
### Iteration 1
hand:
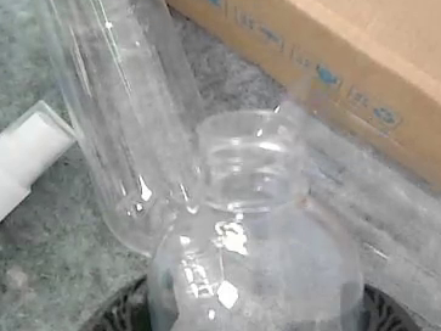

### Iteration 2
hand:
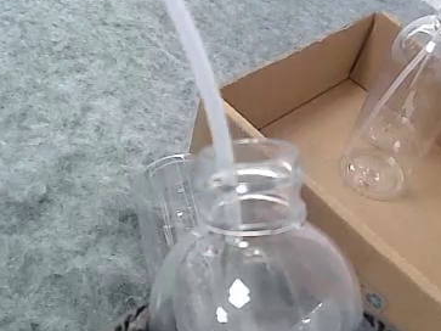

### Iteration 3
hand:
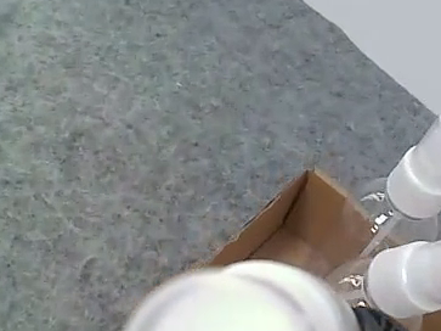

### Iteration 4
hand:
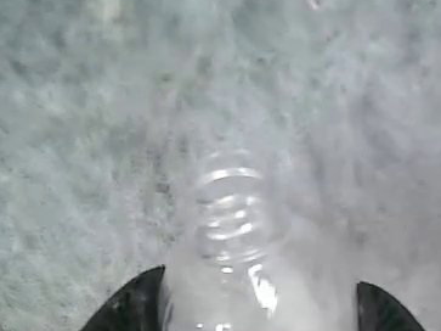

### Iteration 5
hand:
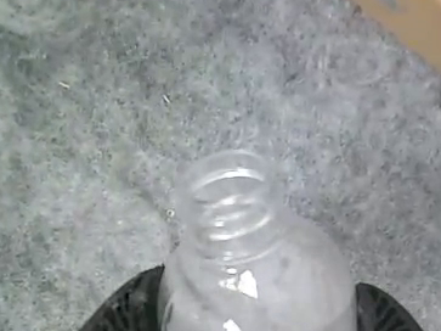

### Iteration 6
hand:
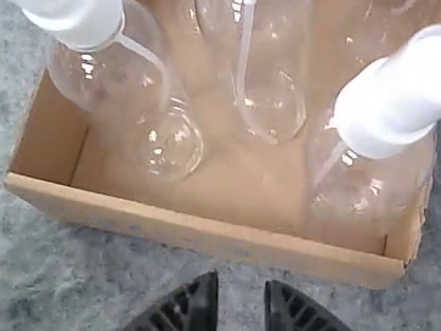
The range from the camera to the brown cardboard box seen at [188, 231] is 21cm.
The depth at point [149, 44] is 20cm.
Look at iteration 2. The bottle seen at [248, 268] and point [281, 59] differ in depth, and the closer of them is the bottle seen at [248, 268].
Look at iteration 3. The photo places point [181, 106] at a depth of 42cm.
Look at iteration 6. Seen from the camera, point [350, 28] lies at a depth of 31cm.
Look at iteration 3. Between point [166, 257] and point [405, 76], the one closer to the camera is point [166, 257].
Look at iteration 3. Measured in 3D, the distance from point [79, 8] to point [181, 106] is 12cm.
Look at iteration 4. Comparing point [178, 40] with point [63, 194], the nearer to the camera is point [178, 40].
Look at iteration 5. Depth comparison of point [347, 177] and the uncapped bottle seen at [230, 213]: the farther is point [347, 177].
